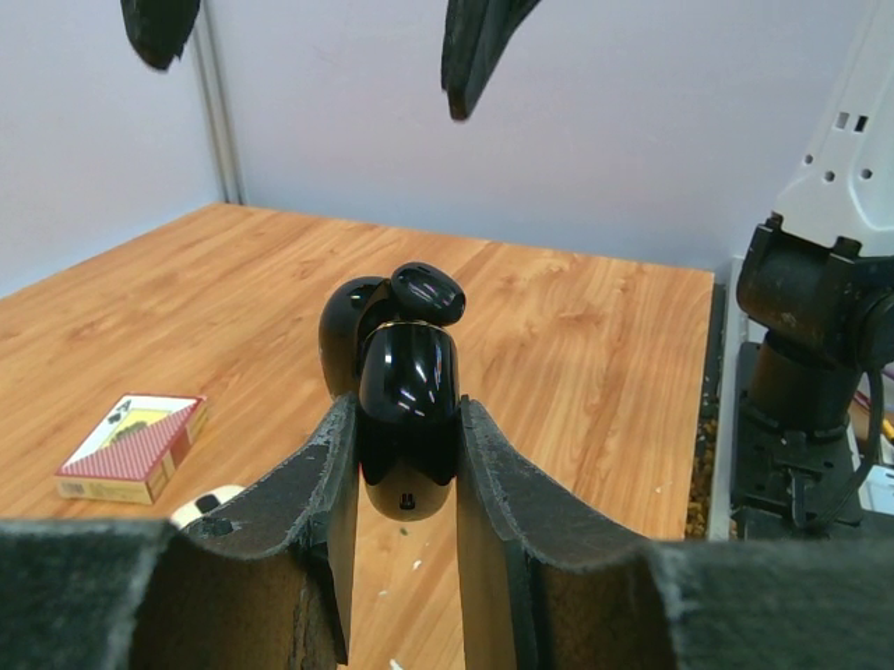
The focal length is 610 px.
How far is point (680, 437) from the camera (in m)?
0.43
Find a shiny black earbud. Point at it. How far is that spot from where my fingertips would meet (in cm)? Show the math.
Where the fingertips would meet: pixel (413, 411), depth: about 14.9 cm
Shiny black earbud: pixel (384, 342), depth: about 13.1 cm
Ahead = object depth - fingertip depth = 13.1 - 14.9 = -1.8 cm
Right of the fingertips: about -0.6 cm
Down from the fingertips: about -1.7 cm
Total distance = sqrt(ahead^2 + right^2 + down^2) = sqrt((-1.8)^2 + (-0.6)^2 + (-1.7)^2) = 2.5 cm
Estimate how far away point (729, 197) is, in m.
0.66
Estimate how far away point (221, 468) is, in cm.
41.8
